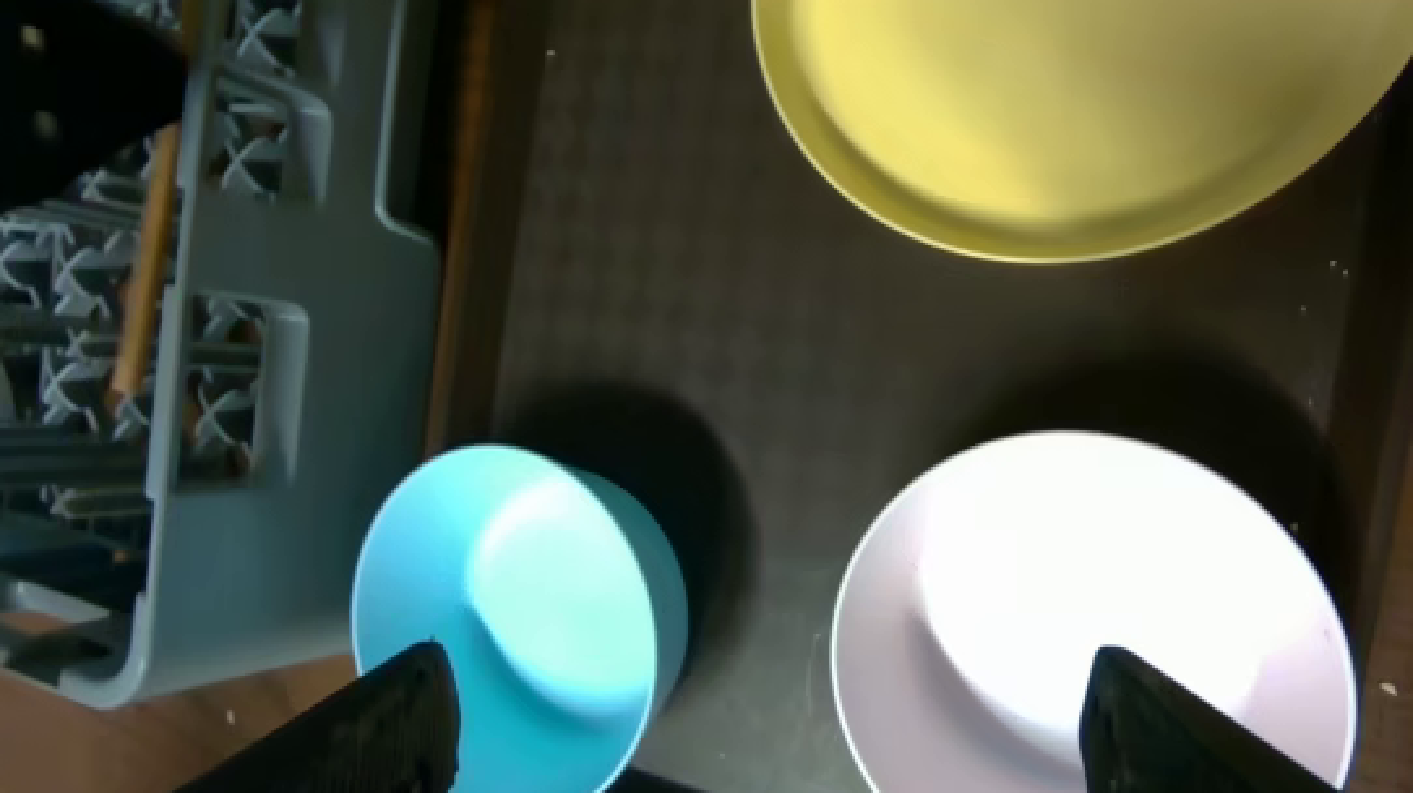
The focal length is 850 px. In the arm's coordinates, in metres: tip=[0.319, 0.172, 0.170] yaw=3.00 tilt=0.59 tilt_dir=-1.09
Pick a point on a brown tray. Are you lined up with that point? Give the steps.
Brown tray: pixel (718, 340)
Spot straight below the gripper: (971, 550)
Error right in the image ≈ -0.085 m
Error up in the image ≈ 0.067 m
Image right, in the arm's axes = (cos(yaw), sin(yaw)) = (cos(3.00), sin(3.00)) = (-0.990, 0.141)
Image up, in the arm's axes = (-sin(yaw), cos(yaw)) = (-0.141, -0.990)
Move = error right × image right + error up × image up = -0.085 × (-0.990, 0.141) + 0.067 × (-0.141, -0.990) = (0.075, -0.078) m
New position = tip + move = (0.319, 0.172) + (0.075, -0.078) = (0.394, 0.094) m
Distance to move = √(0.075² + (-0.078)²) = 0.108 m
Lined up (within 0.02 m)? 0.108 ≥ 0.02, so no
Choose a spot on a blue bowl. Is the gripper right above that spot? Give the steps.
Blue bowl: pixel (520, 569)
Spot straight below the gripper: (971, 550)
Error right in the image ≈ -0.164 m
Error up in the image ≈ -0.015 m
Image right, in the arm's axes = (cos(yaw), sin(yaw)) = (cos(3.00), sin(3.00)) = (-0.990, 0.141)
Image up, in the arm's axes = (-sin(yaw), cos(yaw)) = (-0.141, -0.990)
Move = error right × image right + error up × image up = -0.164 × (-0.990, 0.141) + (-0.015) × (-0.141, -0.990) = (0.164, -0.008) m
New position = tip + move = (0.319, 0.172) + (0.164, -0.008) = (0.483, 0.164) m
Distance to move = √(0.164² + (-0.008)²) = 0.164 m
Lined up (within 0.02 m)? 0.164 ≥ 0.02, so no
